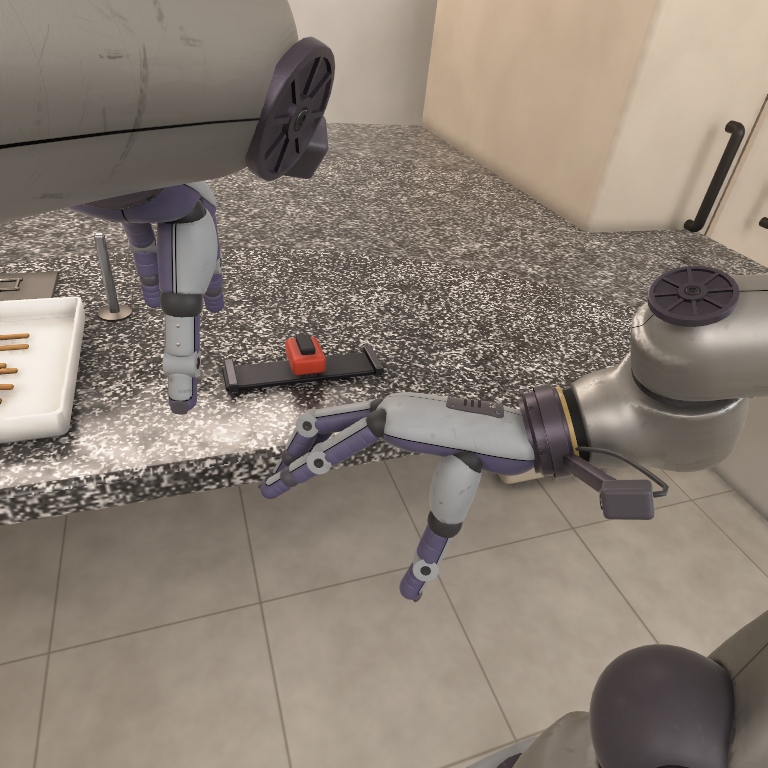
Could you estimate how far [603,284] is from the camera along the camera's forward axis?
3.737 feet

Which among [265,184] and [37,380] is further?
[265,184]

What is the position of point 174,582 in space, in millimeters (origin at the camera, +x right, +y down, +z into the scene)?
(-568, 538, 1524)

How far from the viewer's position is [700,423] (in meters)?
0.334

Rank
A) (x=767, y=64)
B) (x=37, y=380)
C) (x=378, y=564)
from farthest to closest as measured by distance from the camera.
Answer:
(x=378, y=564), (x=767, y=64), (x=37, y=380)

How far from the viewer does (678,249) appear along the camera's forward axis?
1.348 m

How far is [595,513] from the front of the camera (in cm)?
188.0

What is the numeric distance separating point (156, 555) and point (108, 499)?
3.569ft

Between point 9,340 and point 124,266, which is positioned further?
point 124,266

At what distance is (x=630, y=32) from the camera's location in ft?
3.870

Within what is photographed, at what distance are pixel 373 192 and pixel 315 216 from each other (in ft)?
0.825

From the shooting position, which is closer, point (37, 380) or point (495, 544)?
point (37, 380)

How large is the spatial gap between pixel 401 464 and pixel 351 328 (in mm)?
1144

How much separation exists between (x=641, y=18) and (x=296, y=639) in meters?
1.610

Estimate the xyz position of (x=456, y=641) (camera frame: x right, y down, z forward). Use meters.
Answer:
(0.189, 0.673, 1.467)

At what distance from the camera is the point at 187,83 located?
0.126 metres

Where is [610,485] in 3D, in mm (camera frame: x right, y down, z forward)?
(125, 56, 309)

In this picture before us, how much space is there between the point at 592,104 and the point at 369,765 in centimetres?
156.8

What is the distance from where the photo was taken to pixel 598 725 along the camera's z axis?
1.260 ft

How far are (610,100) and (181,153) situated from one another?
4.504 ft

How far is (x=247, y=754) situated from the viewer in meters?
1.213

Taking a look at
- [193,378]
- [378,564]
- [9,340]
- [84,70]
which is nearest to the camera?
[84,70]

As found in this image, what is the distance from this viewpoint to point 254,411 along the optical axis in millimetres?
714
